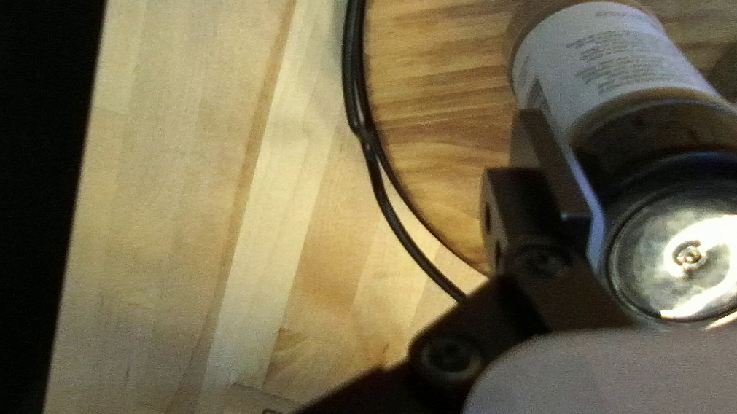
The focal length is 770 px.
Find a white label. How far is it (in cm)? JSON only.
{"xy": [597, 53], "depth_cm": 18.8}
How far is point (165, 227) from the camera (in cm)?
33.6
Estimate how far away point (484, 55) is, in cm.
26.9
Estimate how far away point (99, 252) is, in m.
0.34
